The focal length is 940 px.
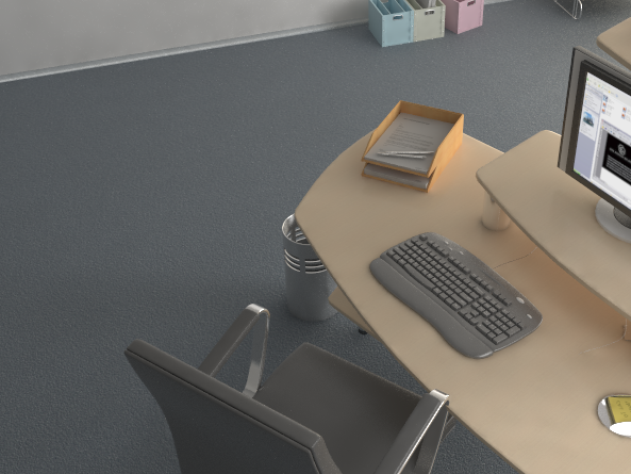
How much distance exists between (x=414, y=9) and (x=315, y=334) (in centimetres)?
252

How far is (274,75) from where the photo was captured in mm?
5084

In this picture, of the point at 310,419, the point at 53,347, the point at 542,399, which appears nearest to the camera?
the point at 542,399

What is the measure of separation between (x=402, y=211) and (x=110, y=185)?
6.19ft

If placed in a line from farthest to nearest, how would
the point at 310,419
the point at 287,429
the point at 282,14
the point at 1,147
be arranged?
the point at 282,14
the point at 1,147
the point at 310,419
the point at 287,429

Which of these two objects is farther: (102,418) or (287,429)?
(102,418)

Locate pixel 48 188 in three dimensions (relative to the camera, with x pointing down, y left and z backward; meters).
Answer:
(-0.23, 1.24, -4.32)

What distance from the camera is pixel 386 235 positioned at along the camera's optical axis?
279 centimetres

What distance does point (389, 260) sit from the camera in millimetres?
2677

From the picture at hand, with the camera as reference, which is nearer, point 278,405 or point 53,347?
point 278,405

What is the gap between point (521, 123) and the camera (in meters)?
4.61

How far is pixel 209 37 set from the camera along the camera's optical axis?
535 centimetres

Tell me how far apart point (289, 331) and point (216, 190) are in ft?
3.22

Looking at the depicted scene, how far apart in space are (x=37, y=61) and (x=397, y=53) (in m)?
2.01

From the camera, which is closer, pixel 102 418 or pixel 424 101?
pixel 102 418

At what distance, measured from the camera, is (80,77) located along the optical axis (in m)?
5.15

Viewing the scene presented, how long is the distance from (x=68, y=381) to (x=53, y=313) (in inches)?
15.0

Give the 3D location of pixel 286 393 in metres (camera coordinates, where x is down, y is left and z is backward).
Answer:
(0.42, 0.08, -2.58)

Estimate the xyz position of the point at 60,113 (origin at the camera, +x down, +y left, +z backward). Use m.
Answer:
(-0.64, 1.34, -4.85)

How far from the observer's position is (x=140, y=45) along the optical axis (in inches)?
207

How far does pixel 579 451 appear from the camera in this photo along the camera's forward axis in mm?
2169

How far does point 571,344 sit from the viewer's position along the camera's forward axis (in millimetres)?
2425

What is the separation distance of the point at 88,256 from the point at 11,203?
584 mm
